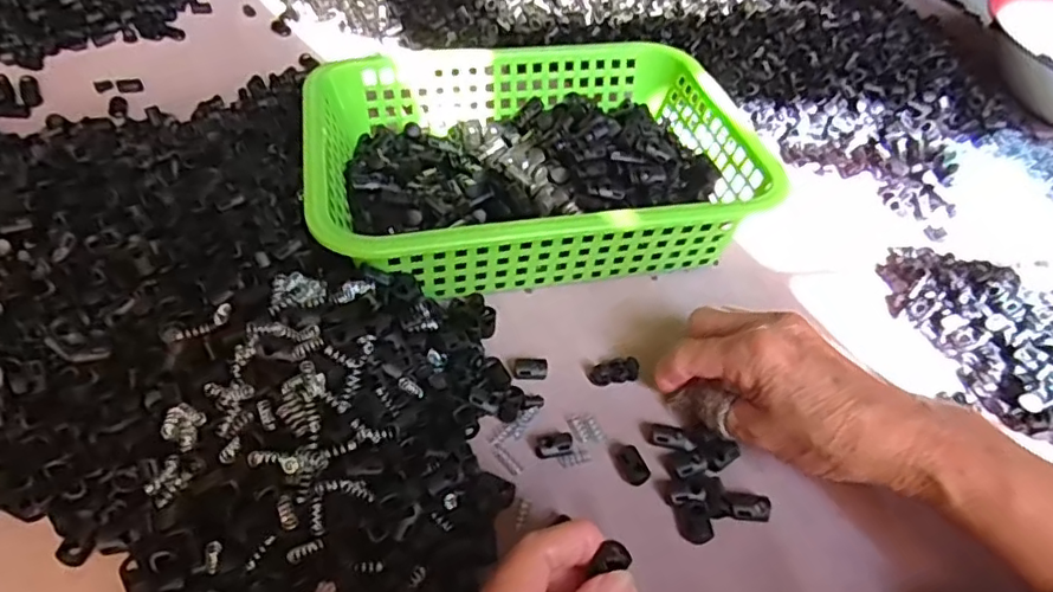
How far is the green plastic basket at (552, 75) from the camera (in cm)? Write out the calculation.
Edge pixels: (301, 197), (789, 176)
Physical span ≈ 34.8 cm
Span in pixels = sqrt((789 - 301)^2 + (197 - 176)^2) = 488 px
Focal length ≈ 680 px
Depth = focal length * physical span / span in pixels = 680 * 34.8 / 488 = 48.5 cm
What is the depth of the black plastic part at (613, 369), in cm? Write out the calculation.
Edge pixels: (586, 375), (639, 367)
Physical span ≈ 3.2 cm
Span in pixels = sqrt((639 - 586)^2 + (375 - 367)^2) = 54 px
Depth = focal length * physical span / span in pixels = 680 * 3.2 / 54 = 40.3 cm
